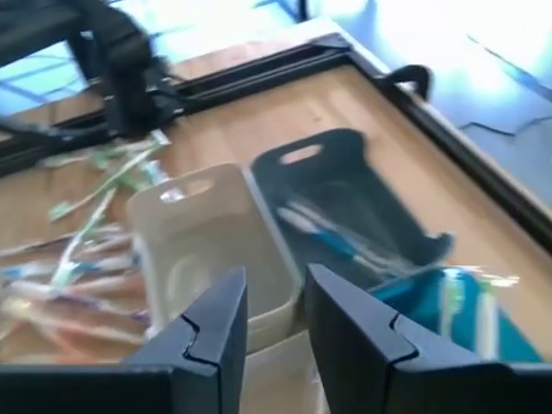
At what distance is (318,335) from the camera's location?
9.2 cm

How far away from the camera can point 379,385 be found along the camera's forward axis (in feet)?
0.208

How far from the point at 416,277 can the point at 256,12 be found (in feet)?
9.069

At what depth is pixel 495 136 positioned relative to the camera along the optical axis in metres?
1.742

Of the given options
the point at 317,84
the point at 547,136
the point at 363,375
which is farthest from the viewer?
the point at 547,136

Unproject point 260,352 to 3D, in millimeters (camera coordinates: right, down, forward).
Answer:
(-13, 116, 314)

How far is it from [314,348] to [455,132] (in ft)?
1.684

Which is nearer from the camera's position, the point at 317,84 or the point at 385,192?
the point at 385,192

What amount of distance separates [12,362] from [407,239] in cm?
43.6

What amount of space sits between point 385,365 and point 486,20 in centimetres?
281.0

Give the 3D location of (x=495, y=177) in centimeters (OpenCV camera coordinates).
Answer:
(25.6, -3.5, 48.3)

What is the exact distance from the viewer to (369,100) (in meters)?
0.624

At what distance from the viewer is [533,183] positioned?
1.562 meters

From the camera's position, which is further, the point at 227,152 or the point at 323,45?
the point at 323,45

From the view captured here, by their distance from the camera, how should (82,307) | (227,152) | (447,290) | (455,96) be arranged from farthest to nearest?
(455,96) → (227,152) → (82,307) → (447,290)

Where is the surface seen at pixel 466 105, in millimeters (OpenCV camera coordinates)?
(875, -472, 1899)

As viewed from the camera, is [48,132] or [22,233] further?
[48,132]

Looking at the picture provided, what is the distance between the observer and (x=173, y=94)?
634 mm

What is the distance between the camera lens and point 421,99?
1.951ft

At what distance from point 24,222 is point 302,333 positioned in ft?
1.417

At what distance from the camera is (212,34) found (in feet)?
8.492

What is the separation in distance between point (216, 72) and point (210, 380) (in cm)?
70.5

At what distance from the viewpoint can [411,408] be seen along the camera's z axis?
0.055 metres
